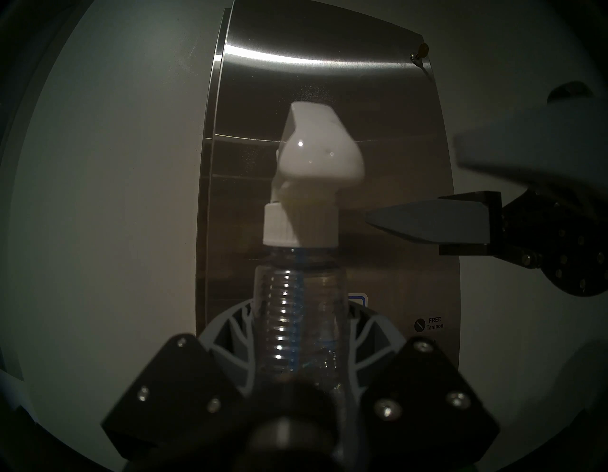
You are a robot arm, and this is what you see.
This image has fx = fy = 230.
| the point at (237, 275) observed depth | 21.8 centimeters. |
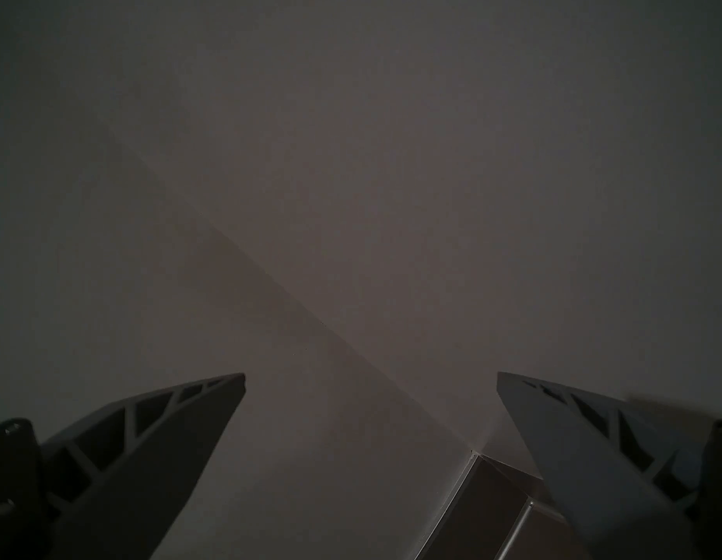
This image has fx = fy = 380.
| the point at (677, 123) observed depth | 8.8 centimeters. |
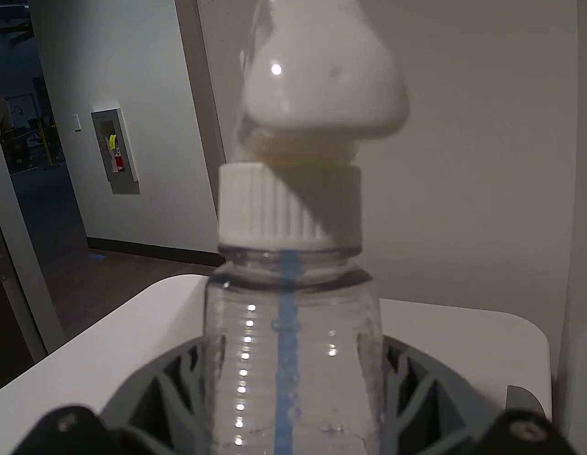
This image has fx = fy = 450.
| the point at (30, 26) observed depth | 341.2 centimeters. |
